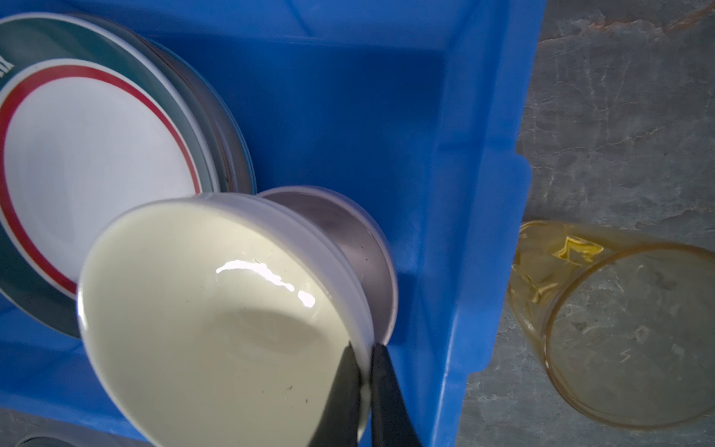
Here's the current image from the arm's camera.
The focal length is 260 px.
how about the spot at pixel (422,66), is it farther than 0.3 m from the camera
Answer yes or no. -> no
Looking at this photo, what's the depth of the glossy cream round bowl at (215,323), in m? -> approx. 0.137 m
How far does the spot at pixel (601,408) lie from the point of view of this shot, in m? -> approx. 0.120 m
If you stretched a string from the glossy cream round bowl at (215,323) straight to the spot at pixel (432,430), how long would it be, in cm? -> approx. 12.0 cm
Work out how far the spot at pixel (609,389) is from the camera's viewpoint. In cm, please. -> approx. 11.9 cm
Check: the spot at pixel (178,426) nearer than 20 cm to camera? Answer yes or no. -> yes
